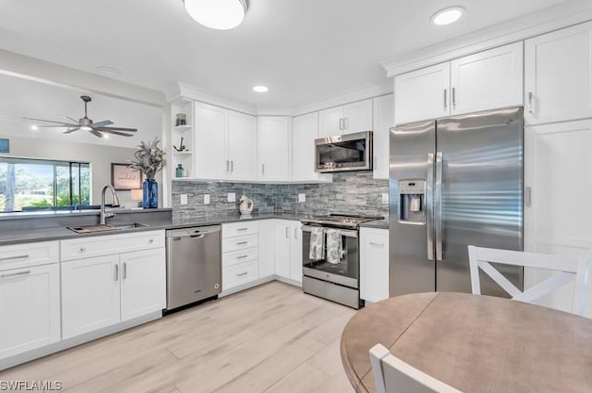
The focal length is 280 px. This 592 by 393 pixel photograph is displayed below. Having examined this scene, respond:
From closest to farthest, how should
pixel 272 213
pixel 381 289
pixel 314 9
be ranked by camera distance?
pixel 314 9
pixel 381 289
pixel 272 213

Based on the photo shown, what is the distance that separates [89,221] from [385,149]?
3.12m

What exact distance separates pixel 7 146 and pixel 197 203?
7.52 feet

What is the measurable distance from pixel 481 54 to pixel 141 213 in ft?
11.4

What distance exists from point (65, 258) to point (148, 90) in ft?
6.53

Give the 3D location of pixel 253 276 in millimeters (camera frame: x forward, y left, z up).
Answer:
(3511, 537, -1015)

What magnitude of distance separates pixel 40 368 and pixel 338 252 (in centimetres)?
254

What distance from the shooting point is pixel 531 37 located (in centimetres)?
189

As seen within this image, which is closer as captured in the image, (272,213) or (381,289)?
(381,289)

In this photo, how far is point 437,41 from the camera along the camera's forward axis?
85.5 inches

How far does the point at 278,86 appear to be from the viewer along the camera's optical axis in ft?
10.1

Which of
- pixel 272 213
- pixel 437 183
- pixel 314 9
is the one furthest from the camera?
pixel 272 213

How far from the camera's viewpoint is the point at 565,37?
5.87 feet

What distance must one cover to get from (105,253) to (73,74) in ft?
5.73

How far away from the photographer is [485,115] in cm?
198

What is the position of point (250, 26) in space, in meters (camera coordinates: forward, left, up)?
(1.95, 0.32, 1.20)

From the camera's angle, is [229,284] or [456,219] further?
[229,284]

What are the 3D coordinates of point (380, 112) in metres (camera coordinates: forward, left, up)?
(3.03, -0.94, 0.93)

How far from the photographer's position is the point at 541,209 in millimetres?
1898

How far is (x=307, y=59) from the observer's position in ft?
8.11

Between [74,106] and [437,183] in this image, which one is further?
[74,106]

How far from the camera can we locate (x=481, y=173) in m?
1.99

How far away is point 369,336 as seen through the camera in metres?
0.89
